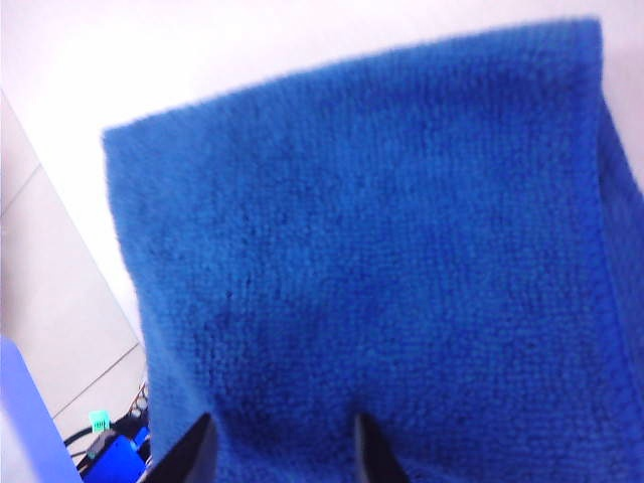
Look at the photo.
Is it point column 32, row 400 or point column 461, row 59 that's closer to the camera? That would be point column 461, row 59.
For this image, determine the depth of point column 569, row 319. (in centimetres) Close to 9.9 centimeters.
When you look at this picture and think about how far things are from the camera, which would you say is nearer, point column 596, row 436 or point column 167, row 249? Closer: point column 596, row 436
How much distance lies between point column 167, row 249 and point column 596, row 436, point to point (centimetres)? 10.8 centimeters
How much is the distance from point column 506, row 416 to point column 461, row 59 (centimetres)? ~8.0 centimeters
Please give distance of point column 293, row 66 from point column 32, row 400. (in centimetres) Around 22.2 centimeters.
How far away does point column 293, row 66 sit from the point where this was shot (centimetres)? The camera is 15.6 centimeters from point column 293, row 66.
Range to point column 506, row 416 (centimetres)? Somewhere near 9.8 centimeters.
